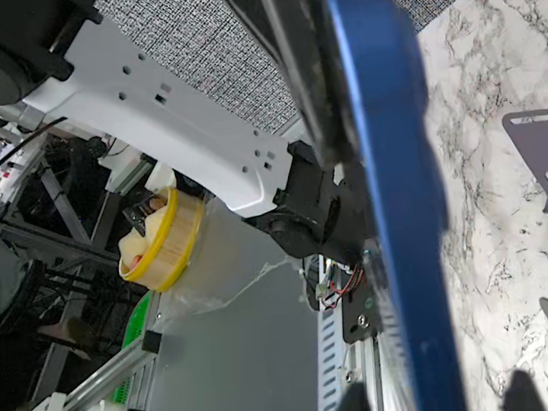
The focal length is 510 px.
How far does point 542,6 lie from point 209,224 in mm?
654

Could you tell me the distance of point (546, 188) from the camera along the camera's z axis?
13.49 inches

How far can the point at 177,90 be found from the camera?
0.43m

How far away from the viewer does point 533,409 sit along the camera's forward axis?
8.0cm

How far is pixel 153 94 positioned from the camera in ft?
1.36

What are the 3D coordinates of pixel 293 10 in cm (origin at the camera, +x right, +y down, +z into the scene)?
(0.4, -3.4, 9.3)

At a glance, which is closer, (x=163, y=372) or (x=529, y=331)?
(x=529, y=331)

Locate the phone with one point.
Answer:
(393, 169)

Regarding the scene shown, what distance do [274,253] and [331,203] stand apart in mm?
235

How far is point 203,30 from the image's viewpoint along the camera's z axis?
775 millimetres

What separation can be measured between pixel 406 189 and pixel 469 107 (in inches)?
19.88

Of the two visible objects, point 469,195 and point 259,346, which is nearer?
point 469,195

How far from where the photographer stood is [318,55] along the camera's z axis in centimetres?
9.3

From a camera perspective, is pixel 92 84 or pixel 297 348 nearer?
pixel 92 84

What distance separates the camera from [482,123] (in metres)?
0.49

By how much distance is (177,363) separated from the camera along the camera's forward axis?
0.85 meters

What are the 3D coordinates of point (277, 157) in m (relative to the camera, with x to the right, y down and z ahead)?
(0.006, -0.042, 0.476)
